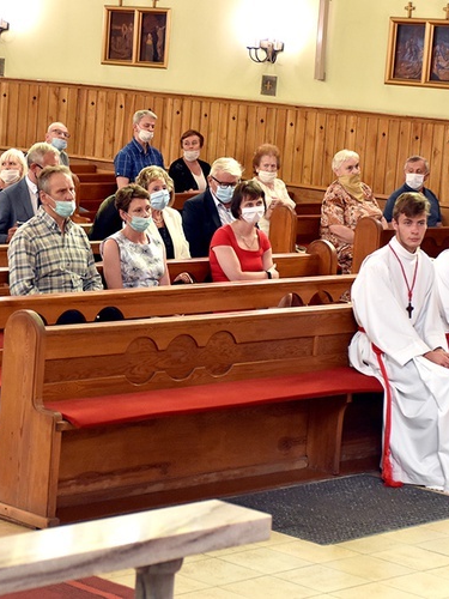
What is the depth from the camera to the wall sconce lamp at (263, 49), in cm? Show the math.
Opposite edges: (246, 47), (284, 48)
Real size parallel to the image plane: about 36.4 cm
Size in pixels = sqrt((284 - 246)^2 + (48 - 47)^2) = 38 px
Focal length: about 1380 px
Distance from the camera = focal length * real size / size in pixels = 1380 * 36.4 / 38 = 1321.9 cm
